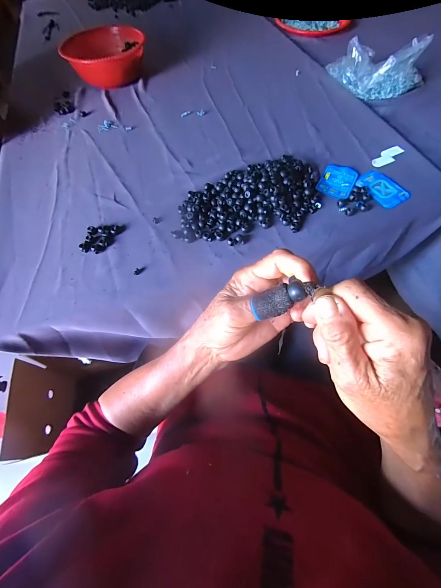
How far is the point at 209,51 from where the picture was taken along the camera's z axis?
2.901 feet

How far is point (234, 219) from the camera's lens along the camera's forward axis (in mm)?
496

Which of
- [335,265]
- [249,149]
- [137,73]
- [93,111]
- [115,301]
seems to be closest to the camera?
[115,301]

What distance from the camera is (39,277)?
470 millimetres

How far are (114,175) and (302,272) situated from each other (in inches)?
22.53

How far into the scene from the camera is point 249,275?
22.1cm

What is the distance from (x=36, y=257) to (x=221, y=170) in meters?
0.41

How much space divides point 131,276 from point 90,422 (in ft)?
0.79

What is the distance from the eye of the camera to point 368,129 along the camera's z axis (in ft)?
2.07

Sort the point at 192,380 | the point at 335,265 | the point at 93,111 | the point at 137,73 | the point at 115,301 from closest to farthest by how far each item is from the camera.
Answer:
the point at 192,380
the point at 115,301
the point at 335,265
the point at 93,111
the point at 137,73

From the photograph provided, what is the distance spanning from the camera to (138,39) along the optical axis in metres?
0.77

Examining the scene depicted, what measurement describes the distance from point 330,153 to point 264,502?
2.149 feet

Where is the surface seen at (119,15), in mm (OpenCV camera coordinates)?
(-423, -1167, 1113)

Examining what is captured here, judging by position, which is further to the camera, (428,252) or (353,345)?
(428,252)

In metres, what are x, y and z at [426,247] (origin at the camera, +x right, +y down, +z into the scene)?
(0.480, -0.108, 0.620)

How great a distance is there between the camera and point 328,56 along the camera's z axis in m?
0.83

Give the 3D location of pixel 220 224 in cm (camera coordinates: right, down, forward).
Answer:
(0.0, -12.9, 49.5)

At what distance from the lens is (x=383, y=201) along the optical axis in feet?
1.69

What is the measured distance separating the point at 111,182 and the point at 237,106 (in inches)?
15.95

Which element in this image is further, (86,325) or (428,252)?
(428,252)

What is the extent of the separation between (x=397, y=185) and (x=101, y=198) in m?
0.61

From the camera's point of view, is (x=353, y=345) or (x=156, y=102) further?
(x=156, y=102)

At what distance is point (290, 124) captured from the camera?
65.5 centimetres
